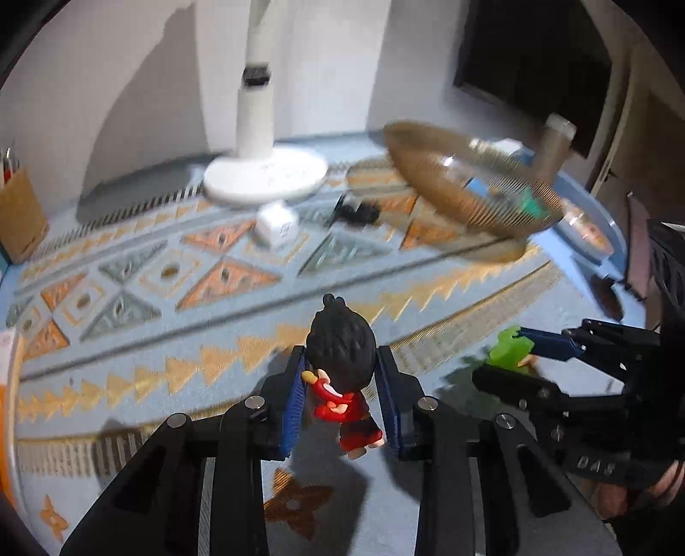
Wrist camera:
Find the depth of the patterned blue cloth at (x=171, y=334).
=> approx. 15.5 cm
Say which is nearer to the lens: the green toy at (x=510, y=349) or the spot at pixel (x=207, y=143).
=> the green toy at (x=510, y=349)
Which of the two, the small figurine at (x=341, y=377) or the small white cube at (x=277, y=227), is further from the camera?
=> the small white cube
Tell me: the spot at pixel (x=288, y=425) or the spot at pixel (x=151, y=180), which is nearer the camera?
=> the spot at pixel (x=288, y=425)
